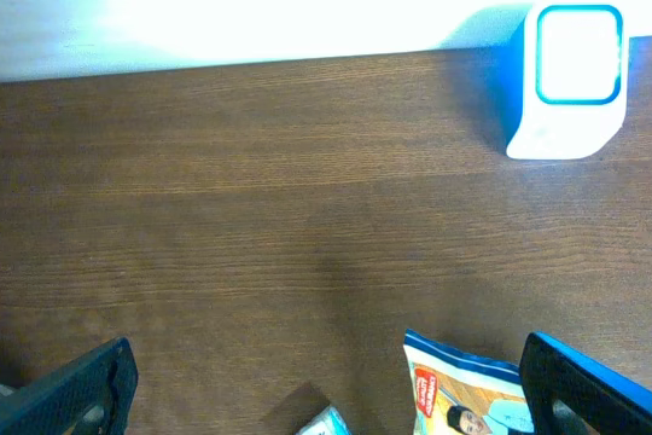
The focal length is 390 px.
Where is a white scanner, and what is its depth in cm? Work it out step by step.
Pixel: (571, 79)
Edges: (521, 79), (625, 82)
Apparent size = sqrt((625 - 521)^2 + (82 - 79)^2) = 104 px
Physical size ≈ 8.9 cm
Depth = focal length * physical size / apparent size = 390 * 8.9 / 104 = 33.4 cm
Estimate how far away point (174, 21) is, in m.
0.373
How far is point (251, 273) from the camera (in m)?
0.368
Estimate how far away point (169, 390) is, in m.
0.340
